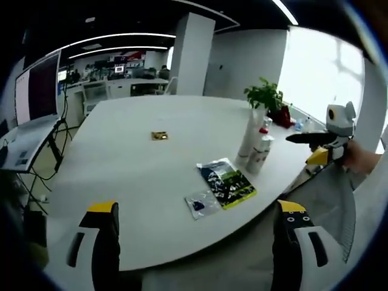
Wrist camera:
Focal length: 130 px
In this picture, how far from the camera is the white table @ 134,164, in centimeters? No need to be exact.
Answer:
Estimated at 34 cm.
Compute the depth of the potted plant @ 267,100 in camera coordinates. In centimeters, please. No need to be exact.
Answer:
Maybe 90 cm.
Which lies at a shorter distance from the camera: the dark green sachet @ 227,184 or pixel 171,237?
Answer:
pixel 171,237
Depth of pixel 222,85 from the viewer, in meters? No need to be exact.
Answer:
3.20 m or so.
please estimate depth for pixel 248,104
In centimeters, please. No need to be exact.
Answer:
144 cm or so.
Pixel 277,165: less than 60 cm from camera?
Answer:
Yep
